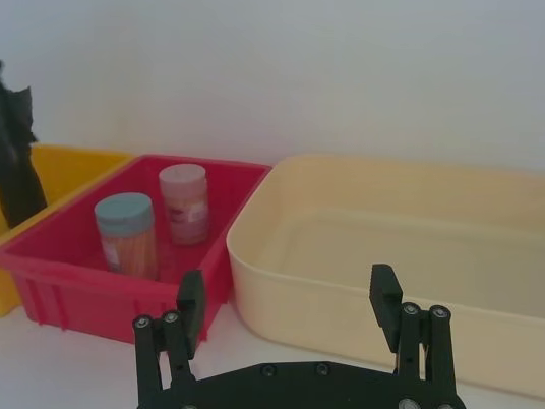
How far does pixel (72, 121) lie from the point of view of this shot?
0.615m

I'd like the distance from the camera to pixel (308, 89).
0.488m

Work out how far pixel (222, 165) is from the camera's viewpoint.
0.475m

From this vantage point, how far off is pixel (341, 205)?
0.498m

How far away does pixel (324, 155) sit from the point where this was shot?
0.484m

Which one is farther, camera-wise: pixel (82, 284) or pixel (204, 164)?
pixel (204, 164)

